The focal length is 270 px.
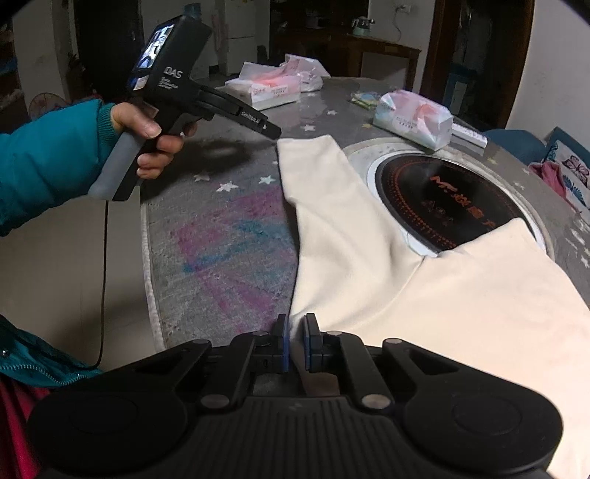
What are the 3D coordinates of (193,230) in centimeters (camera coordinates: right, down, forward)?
(-9.1, -2.2, 23.1)

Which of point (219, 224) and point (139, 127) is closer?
point (139, 127)

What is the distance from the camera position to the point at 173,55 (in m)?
0.16

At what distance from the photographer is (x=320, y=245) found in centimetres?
21.2

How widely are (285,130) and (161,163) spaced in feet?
0.70

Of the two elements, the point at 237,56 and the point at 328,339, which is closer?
the point at 328,339

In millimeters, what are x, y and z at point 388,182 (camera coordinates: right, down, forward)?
(110, -87, 303)

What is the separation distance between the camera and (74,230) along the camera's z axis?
120.6 cm

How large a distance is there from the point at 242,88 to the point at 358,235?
0.36 meters

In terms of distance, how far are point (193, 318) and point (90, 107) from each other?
0.718ft

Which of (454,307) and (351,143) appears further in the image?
(351,143)

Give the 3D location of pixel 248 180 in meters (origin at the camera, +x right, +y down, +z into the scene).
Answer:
(-0.051, -0.081, 0.285)

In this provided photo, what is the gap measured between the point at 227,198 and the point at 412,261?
18.1 cm

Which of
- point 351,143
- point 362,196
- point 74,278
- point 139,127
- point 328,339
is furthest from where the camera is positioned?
point 74,278

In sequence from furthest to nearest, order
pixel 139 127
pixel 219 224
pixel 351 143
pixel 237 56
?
pixel 237 56 > pixel 351 143 > pixel 219 224 > pixel 139 127

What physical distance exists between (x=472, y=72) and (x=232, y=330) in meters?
3.72

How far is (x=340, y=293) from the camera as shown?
0.608ft

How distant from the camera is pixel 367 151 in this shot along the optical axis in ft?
1.14

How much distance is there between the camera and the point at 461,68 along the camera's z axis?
2.09 meters

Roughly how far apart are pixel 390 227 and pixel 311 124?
0.819 ft

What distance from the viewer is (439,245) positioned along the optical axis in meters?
0.24

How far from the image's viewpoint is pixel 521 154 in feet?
2.82

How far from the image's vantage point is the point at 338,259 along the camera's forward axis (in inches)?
8.08
